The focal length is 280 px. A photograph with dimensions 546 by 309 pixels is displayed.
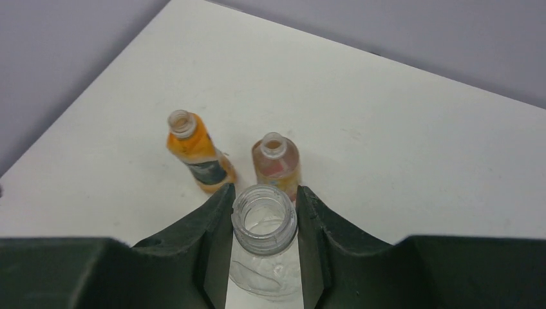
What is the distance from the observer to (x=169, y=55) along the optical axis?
66.4 centimetres

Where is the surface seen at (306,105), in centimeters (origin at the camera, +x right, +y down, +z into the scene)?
(7.2, -10.0, 57.1)

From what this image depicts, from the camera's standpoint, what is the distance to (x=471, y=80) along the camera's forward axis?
0.56 metres

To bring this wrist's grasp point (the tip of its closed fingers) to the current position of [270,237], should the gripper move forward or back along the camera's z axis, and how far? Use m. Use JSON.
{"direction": "back", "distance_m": 0.019}

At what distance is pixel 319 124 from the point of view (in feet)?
1.80

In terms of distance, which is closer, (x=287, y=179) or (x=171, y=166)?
(x=287, y=179)

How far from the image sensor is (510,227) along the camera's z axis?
1.436 ft

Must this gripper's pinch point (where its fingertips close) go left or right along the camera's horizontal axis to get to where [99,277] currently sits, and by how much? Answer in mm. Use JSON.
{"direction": "left", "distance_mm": 18}

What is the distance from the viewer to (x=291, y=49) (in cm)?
64.0

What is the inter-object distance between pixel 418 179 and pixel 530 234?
6.96 inches

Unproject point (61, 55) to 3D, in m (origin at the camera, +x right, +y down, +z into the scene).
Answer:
(-0.435, -0.205, 0.574)

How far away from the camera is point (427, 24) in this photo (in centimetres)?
50.5

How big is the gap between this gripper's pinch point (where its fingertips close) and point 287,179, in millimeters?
222

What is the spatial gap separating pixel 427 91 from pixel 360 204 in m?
0.28

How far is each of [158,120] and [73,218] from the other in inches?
9.47

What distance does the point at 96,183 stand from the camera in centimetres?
53.7

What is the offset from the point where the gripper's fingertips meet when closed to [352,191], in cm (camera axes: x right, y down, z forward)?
(14.5, 4.7, 33.6)

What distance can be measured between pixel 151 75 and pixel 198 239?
65.4cm

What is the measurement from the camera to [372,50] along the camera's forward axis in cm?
61.8

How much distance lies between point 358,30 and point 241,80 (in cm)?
27.1

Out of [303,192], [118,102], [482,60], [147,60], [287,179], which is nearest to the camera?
[303,192]

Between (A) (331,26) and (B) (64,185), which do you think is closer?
(B) (64,185)

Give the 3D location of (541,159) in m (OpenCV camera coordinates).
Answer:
(0.471, 0.009, 0.480)

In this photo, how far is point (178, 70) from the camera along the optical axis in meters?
0.64

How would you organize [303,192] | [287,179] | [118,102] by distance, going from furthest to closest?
[118,102] → [287,179] → [303,192]

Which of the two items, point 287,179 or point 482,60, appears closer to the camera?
point 287,179

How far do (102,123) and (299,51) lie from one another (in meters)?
0.46
